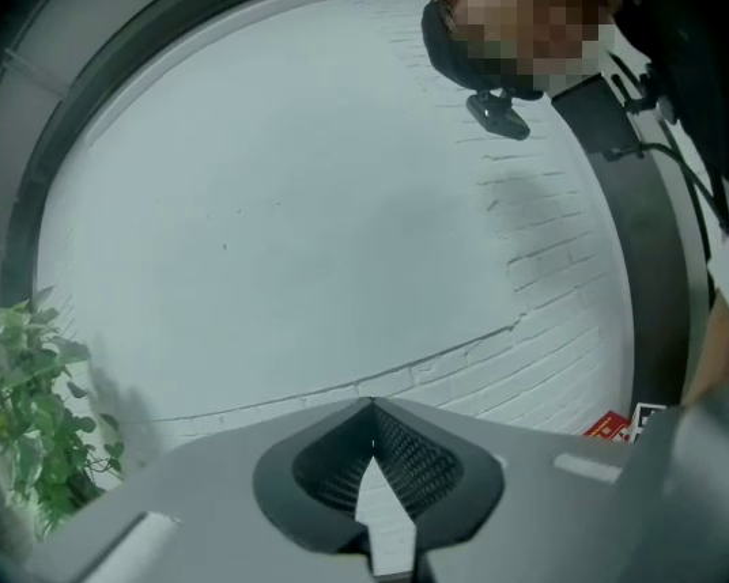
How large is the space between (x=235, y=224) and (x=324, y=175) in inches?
8.63

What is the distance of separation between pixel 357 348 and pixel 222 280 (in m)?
0.328

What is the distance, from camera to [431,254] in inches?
15.57

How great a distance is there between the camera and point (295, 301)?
402 mm

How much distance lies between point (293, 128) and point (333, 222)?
273mm

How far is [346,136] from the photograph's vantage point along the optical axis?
1.333 ft

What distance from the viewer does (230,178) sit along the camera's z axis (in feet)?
1.355

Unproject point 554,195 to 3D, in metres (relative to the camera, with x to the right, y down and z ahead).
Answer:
(0.489, -0.263, 0.387)

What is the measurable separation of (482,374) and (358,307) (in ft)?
1.011

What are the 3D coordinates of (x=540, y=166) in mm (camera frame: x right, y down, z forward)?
(457, -343, 389)

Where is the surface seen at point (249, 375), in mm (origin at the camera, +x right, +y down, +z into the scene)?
(-255, 182, 403)

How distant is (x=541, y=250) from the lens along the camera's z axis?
15.24 inches

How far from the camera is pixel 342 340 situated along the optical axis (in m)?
0.398

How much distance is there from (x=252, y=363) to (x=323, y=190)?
15.54 inches

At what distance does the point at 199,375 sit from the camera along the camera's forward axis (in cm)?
40.7

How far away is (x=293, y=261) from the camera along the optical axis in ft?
1.325

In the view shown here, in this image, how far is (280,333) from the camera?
40.2cm

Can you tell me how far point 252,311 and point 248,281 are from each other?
63 mm
